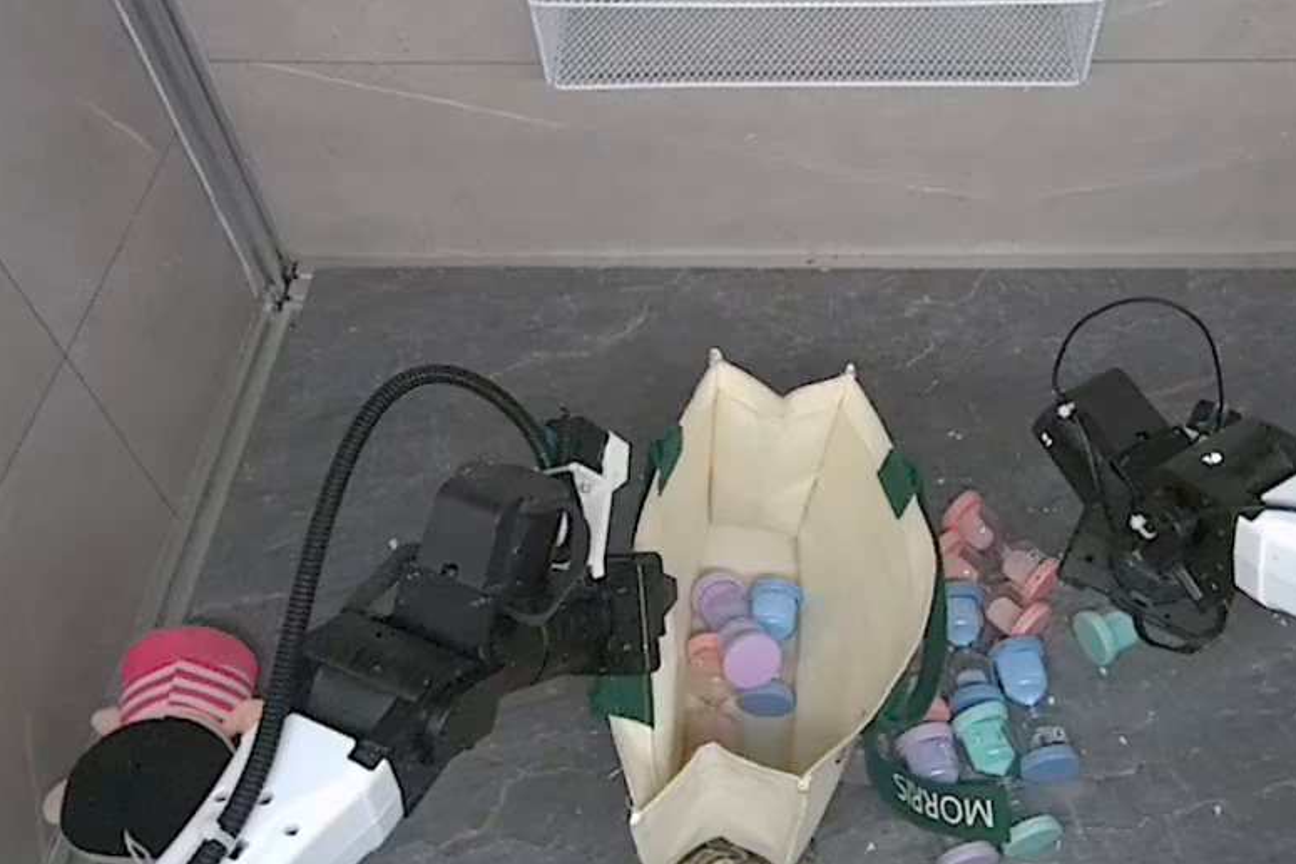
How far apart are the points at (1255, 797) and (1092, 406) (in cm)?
39.9
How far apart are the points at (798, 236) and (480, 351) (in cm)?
34.0
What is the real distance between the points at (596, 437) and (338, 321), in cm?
59.4
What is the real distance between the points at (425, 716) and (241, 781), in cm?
7.5
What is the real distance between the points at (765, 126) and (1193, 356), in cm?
46.5
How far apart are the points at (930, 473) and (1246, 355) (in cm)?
33.9
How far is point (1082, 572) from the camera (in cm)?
78.6
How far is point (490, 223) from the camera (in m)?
1.27
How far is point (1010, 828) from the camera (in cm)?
84.1
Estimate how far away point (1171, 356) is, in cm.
117.0
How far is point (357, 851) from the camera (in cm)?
51.3
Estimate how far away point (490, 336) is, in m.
1.18
